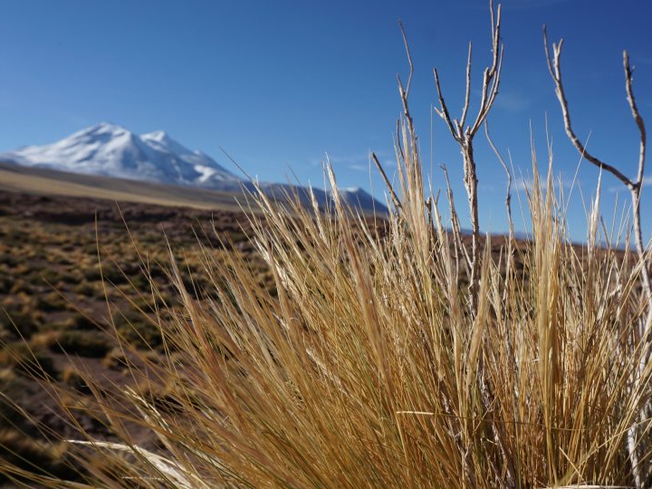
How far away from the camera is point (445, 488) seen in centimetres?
72

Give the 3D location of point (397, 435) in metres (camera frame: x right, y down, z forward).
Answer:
(0.11, 0.30, 0.73)

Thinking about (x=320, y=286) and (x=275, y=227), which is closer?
(x=320, y=286)

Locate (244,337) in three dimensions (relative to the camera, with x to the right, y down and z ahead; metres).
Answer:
(-0.16, 0.18, 0.92)

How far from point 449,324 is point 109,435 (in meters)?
4.12

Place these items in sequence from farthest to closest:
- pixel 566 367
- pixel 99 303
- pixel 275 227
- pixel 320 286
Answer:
1. pixel 99 303
2. pixel 275 227
3. pixel 320 286
4. pixel 566 367

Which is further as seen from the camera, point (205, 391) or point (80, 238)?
point (80, 238)

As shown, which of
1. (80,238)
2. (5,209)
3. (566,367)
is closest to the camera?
(566,367)

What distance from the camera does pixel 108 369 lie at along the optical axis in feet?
19.4

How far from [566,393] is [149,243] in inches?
768

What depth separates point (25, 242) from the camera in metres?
17.4

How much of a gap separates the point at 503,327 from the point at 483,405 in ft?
0.48

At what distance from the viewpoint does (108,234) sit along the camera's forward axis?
20272mm

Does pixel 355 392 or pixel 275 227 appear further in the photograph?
pixel 275 227

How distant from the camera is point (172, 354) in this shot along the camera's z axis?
106 cm

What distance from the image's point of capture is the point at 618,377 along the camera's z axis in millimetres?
787

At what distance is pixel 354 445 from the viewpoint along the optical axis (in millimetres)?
749

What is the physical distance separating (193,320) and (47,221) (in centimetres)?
3047

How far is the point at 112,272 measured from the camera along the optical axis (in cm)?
1150

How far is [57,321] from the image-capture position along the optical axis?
772cm

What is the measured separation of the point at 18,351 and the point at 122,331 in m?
1.25

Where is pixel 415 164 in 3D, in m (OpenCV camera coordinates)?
(0.15, -0.13, 0.75)

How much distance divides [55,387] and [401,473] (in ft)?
1.96
